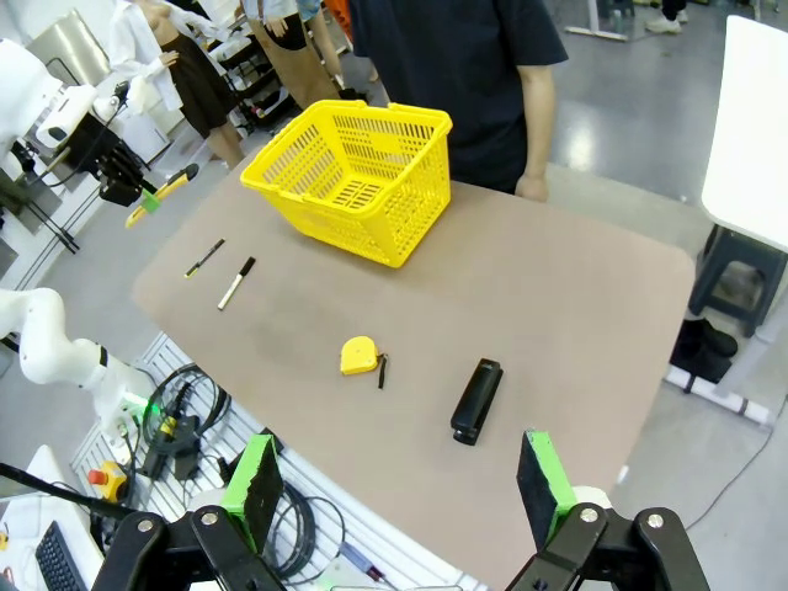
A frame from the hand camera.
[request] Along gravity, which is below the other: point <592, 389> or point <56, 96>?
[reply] Point <592, 389>
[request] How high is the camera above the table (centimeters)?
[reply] 60.2 cm
